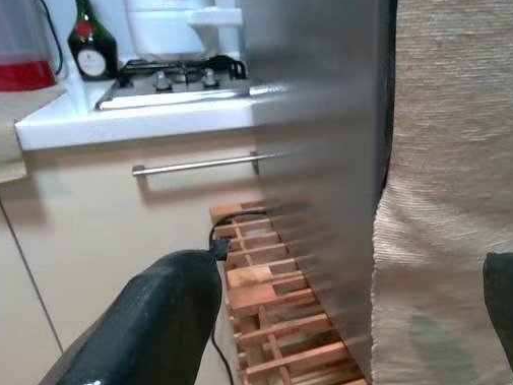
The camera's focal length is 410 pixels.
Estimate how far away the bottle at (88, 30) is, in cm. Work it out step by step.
Real size ≈ 7.4 cm
Opposite edges: (68, 39), (102, 25)
Apparent size = √((102 − 68)² + (39 − 25)²) = 37 px
Depth = focal length × real size / apparent size = 410 × 7.4 / 37 = 82.0 cm
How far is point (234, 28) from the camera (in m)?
0.865
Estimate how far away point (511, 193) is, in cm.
21.0
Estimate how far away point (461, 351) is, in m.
0.271
